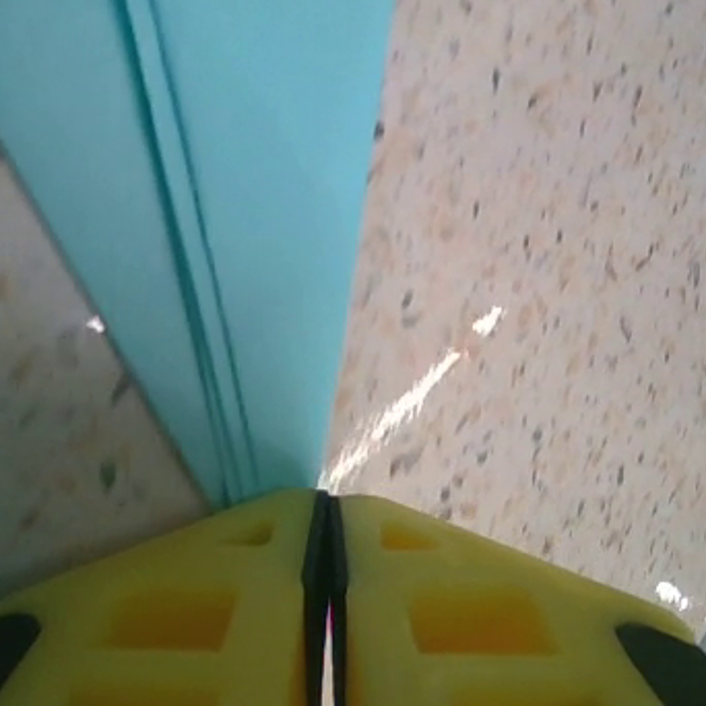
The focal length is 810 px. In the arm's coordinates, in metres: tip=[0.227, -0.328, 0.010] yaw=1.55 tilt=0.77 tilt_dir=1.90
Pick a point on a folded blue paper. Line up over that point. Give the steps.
Folded blue paper: pixel (252, 54)
Where the gripper would land: (307, 522)
Offset right in the picture ≈ -0.008 m
Offset up in the picture ≈ 0.054 m
Picture right, in the arm's axes = (cos(yaw), sin(yaw)) = (cos(1.55), sin(1.55)) = (0.021, 1.000)
Picture up, in the arm's axes = (-sin(yaw), cos(yaw)) = (-1.000, 0.021)
Move = offset right * picture right + offset up * picture up = -0.008 * (0.021, 1.000) + 0.054 * (-1.000, 0.021) = (-0.054, -0.007) m
Goal = tip + move = (0.227, -0.328) + (-0.054, -0.007) = (0.173, -0.335) m
Length of the move = sqrt((-0.054)^2 + (-0.007)^2) = 0.054 m
Lined up already (within 0.02 m)? 0.054 >= 0.02, so no
